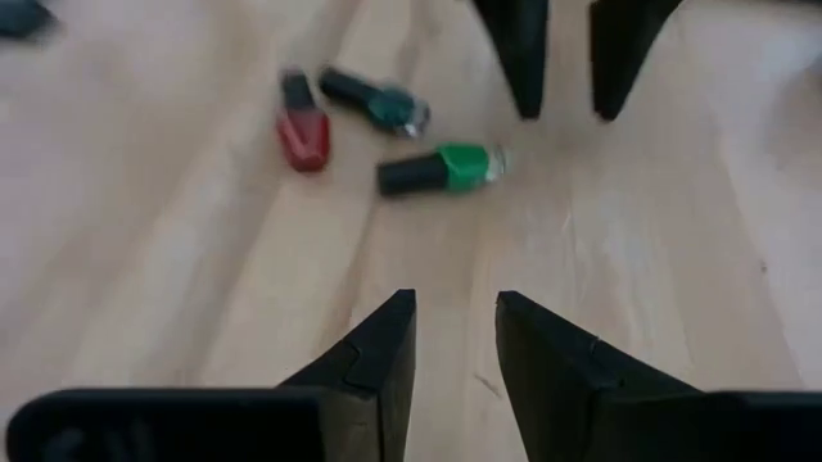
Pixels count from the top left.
**Question:** Along whichever side is longest, how long is the dark cap seen at column 418, row 173?
(a) 2.4 inches
(b) 1.3 inches
**Answer:** b

**Question:** How wide does the hand have to open to take the dark cap seen at column 418, row 173? [inches]
**Answer:** 0.6 inches.

**Question:** To pick up the green bottle seen at column 455, row 168, how wide is it across?
(a) 0.4 inches
(b) 0.8 inches
(c) 0.2 inches
**Answer:** b

**Question:** How far would I have to move to get from the dark cap seen at column 418, row 173 to the red nail polish bottle seen at column 303, row 127 in a straight line?
(a) 1.7 inches
(b) 2.4 inches
(c) 3.5 inches
(d) 5.0 inches
**Answer:** b

**Question:** Can you estimate how wide the red nail polish bottle seen at column 303, row 127 actually is?
(a) 1.1 inches
(b) 1.8 inches
(c) 0.4 inches
(d) 0.7 inches
**Answer:** a

